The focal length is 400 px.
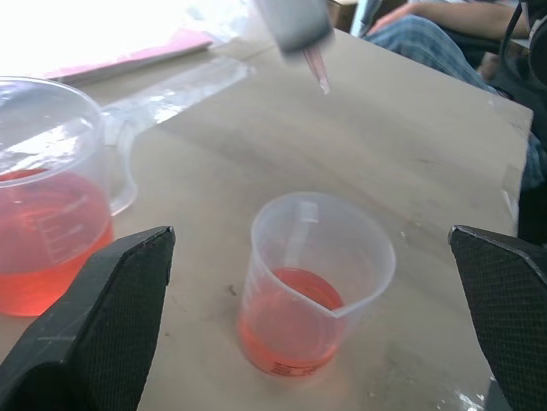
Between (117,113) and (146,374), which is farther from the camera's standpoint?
(117,113)

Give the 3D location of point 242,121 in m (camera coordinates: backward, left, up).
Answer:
(-0.414, 0.032, 0.087)

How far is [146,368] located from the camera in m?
0.078

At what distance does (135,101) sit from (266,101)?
0.142m

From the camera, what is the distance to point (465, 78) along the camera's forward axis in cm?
79.2

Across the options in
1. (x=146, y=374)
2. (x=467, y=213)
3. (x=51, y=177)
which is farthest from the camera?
(x=467, y=213)

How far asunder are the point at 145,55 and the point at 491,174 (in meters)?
0.412

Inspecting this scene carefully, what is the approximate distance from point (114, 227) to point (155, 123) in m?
0.140

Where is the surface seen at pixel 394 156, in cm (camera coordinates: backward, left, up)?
(-42.5, -13.0, 5.3)

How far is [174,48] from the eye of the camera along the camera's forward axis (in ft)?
1.585

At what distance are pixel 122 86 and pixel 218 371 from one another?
0.322 meters

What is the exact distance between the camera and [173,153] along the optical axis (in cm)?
35.0

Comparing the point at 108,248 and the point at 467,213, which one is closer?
the point at 108,248

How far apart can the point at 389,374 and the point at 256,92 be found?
1.128 ft

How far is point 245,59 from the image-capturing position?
20.87 inches

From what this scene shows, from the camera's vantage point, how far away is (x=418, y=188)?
38.8 cm

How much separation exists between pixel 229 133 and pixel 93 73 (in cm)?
15.9

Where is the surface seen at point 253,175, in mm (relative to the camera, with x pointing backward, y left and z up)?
(-350, 17, 26)

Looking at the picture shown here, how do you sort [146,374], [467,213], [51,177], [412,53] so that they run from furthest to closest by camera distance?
[412,53]
[467,213]
[51,177]
[146,374]

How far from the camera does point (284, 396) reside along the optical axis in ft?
0.696

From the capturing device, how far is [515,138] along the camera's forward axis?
0.532 metres

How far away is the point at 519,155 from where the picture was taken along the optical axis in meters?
0.495

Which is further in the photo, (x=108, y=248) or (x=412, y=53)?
(x=412, y=53)
